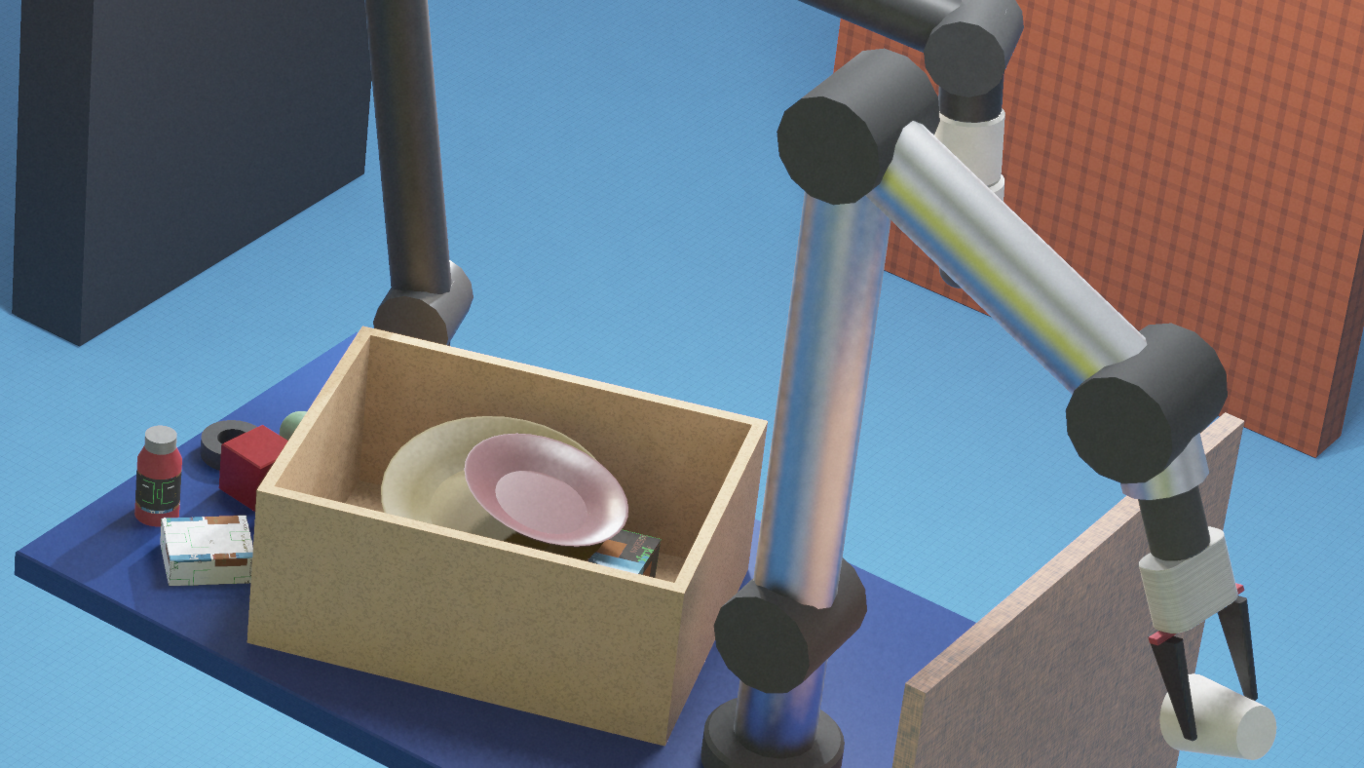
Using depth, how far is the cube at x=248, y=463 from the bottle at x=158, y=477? 0.09 m
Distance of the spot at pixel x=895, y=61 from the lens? 3.99 m
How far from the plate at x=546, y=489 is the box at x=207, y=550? 0.32 m
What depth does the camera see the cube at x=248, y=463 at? 4.58 m
